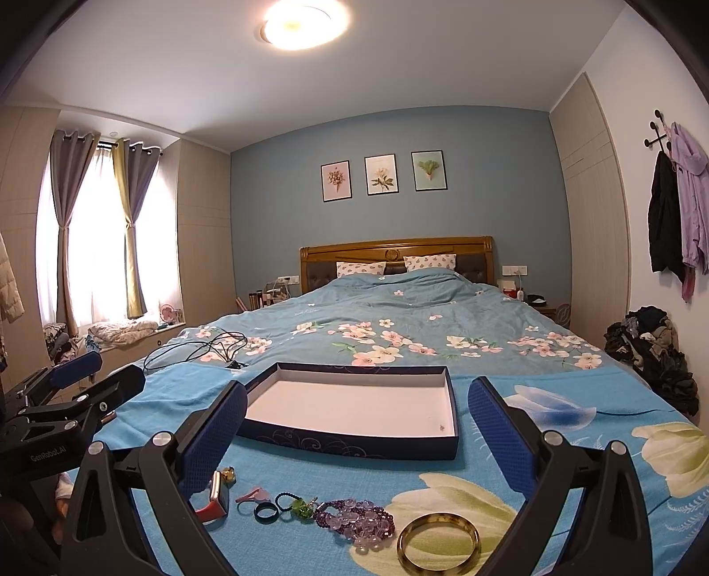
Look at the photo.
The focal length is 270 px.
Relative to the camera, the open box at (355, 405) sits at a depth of 37 centimeters.
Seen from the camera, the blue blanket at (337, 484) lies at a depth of 22 centimeters.
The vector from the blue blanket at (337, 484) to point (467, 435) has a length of 16 centimeters.
